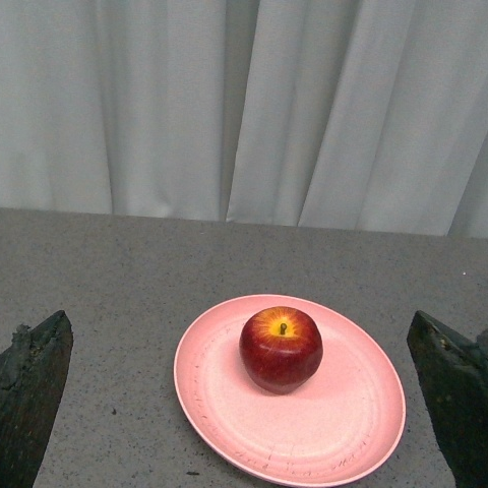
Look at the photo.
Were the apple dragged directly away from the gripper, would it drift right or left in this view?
right

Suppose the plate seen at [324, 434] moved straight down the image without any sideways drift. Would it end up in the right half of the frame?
yes

